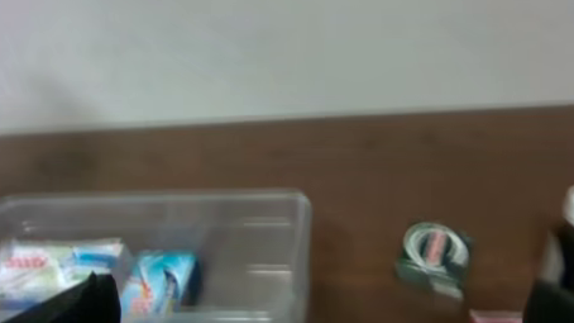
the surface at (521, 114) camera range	59.9 centimetres.
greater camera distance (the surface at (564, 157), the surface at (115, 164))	The surface at (115, 164).
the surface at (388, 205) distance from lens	48.1 centimetres.
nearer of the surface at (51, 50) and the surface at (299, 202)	The surface at (299, 202).
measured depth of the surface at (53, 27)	65.2 centimetres.
